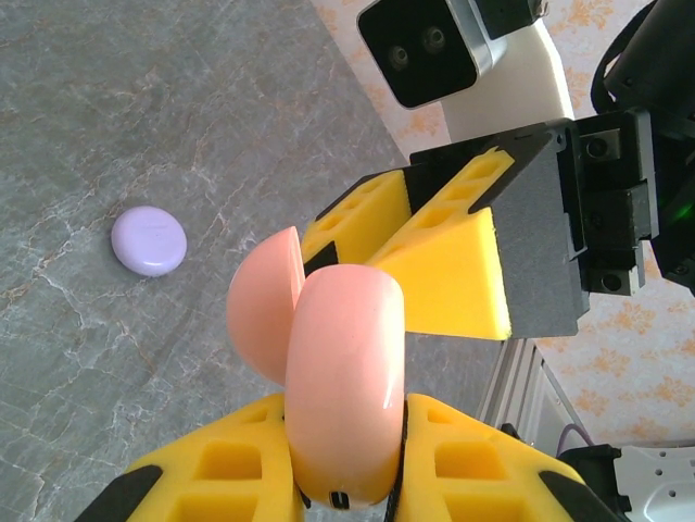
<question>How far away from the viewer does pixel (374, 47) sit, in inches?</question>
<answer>6.4 in or so.</answer>
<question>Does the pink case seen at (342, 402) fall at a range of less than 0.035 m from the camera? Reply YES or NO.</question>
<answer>NO</answer>
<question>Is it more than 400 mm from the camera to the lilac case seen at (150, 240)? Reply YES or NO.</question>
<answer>NO</answer>
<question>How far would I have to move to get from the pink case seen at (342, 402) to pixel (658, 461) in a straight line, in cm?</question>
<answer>Roughly 45.5 cm in a straight line.</answer>
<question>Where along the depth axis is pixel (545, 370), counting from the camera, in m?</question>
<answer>I'd say 0.741 m.</answer>
